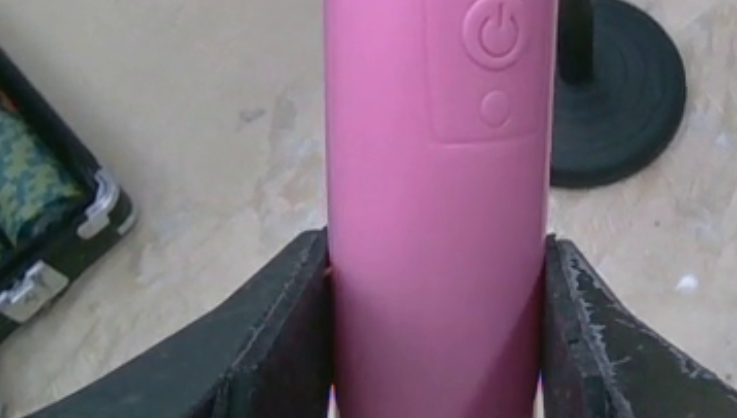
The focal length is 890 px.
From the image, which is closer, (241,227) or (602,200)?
(602,200)

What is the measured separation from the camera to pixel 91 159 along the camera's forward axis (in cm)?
44.5

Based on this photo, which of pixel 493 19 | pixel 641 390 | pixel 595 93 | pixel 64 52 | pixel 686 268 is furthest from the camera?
pixel 64 52

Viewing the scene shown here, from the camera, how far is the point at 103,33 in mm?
523

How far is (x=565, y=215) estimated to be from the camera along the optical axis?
1.383 ft

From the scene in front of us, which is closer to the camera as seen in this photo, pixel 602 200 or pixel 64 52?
pixel 602 200

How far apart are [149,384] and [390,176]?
4.1cm

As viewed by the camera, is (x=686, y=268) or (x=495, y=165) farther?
(x=686, y=268)

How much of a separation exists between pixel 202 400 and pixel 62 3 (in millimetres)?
501

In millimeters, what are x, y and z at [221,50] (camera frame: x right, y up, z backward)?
(-81, 89, -500)

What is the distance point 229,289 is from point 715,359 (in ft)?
0.748

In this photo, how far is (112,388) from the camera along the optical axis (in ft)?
0.299

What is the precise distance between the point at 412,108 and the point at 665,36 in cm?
36.2

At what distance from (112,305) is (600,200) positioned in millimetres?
241

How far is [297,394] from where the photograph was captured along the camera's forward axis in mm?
112

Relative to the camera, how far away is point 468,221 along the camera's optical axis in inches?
4.63

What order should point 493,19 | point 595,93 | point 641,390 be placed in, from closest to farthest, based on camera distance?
point 641,390
point 493,19
point 595,93

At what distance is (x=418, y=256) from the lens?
11.9cm

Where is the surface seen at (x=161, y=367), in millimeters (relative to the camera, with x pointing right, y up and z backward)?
(-21, -16, -96)

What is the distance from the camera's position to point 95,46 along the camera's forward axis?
52.0 cm

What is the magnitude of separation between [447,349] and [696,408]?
0.049 meters

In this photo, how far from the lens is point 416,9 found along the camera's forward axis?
4.30 inches

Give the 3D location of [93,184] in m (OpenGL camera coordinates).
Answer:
(-0.129, 0.013, -0.441)
